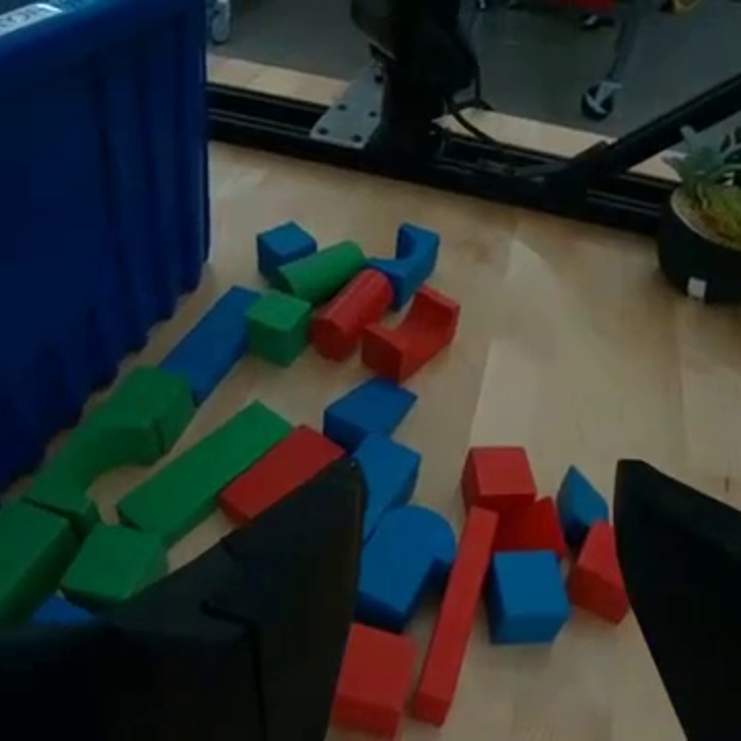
After a forward step of 9 cm, would the gripper's fingertips sit short of the red block at pixel (x=307, y=451)? Reply YES or NO.
=> YES
quick check: the blue cube at pixel (x=525, y=589) to the left of gripper? Reply YES or NO.
=> NO
Would a person carrying the blue cube at pixel (x=525, y=589) over to the red block at pixel (x=307, y=451) have to move it toward the right or the left side of the photo?
=> left
Toward the blue cube at pixel (x=525, y=589) in the image: is the red block at pixel (x=307, y=451) moved up or down?
=> down
